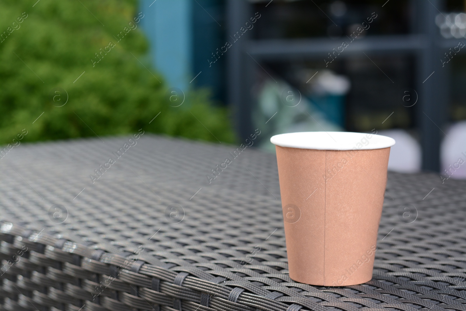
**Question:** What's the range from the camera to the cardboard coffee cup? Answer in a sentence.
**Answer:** It's 46.1 cm away.

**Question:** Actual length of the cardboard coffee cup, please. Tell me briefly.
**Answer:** Best guess, 9.6 cm.

